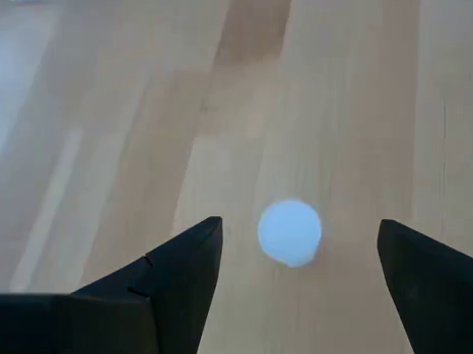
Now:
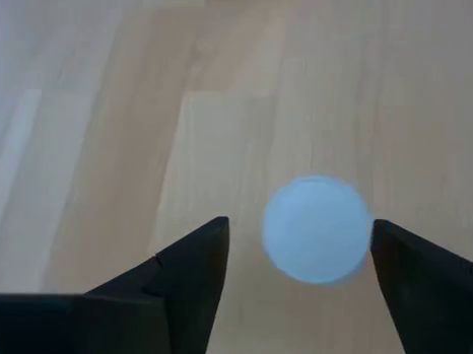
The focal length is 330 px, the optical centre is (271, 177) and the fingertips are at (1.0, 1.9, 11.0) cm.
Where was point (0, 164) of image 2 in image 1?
[51, 184]
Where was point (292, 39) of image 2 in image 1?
[277, 97]
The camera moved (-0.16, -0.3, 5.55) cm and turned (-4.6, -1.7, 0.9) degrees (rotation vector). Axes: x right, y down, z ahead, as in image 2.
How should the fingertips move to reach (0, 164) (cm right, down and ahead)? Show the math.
In image 1: (51, 184)
Lens distortion: small
With the camera's turn undone = (51, 184) rotated by (4.6, 1.7, -0.9) degrees = (65, 161)
Parallax in x = 65 − 0 = 65 px
Pixels from centre = 65 − 271 = -206 px
Depth = (focal length × move right − pixels from centre × move ahead) / parallax = (330 × (-0.16) − (-206) × 5.55) / 65 = (-52.8 − (-1143.3)) / 65 = 1090.5 / 65 = 16.8 cm
Right of the camera ≈ -14.0 cm
Down from the camera ≈ -0.7 cm
Offset = (right, down, depth) − fingertips = (-14.0, -0.7, 16.8) − (1.0, 1.9, 11.0) = (-15.0, -2.6, 5.8) cm
If I closed now, would that point be between the fingertips? no
